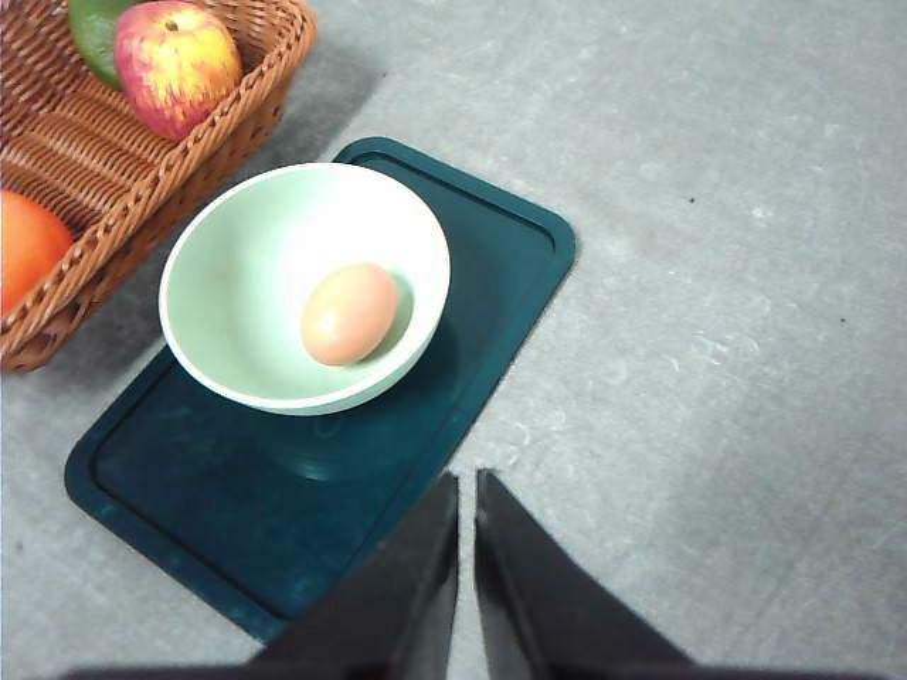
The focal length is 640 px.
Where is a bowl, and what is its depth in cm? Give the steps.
Location: (255, 255)
Opposite edges: (176, 243), (436, 330)
Size in pixels = √((436 − 176)² + (330 − 243)²) = 274 px
Real size ≈ 13.2 cm
Depth = focal length × real size / size in pixels = 640 × 13.2 / 274 = 30.8 cm
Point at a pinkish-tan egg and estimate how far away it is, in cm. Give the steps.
Location: (349, 313)
Opposite edges: (313, 357), (386, 270)
Size in pixels = √((386 − 313)² + (357 − 270)²) = 114 px
Real size ≈ 5.6 cm
Depth = focal length × real size / size in pixels = 640 × 5.6 / 114 = 31.4 cm
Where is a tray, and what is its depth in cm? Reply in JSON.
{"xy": [482, 285], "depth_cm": 36.4}
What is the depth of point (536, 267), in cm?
36.8
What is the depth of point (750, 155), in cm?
40.4
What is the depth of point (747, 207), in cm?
38.5
